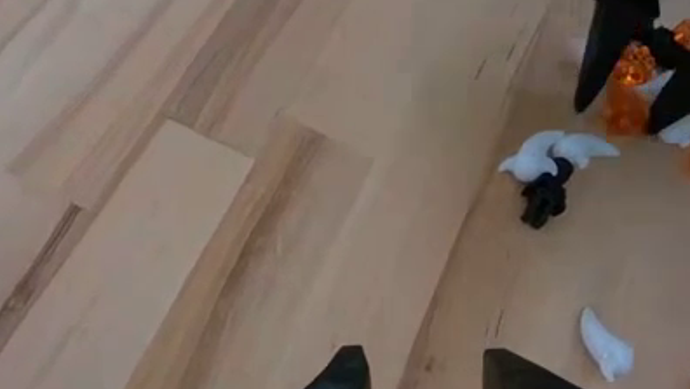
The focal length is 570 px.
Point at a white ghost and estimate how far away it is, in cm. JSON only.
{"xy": [610, 351], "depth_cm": 24.0}
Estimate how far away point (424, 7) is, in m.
0.283
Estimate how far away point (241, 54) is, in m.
0.254
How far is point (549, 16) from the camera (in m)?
0.298
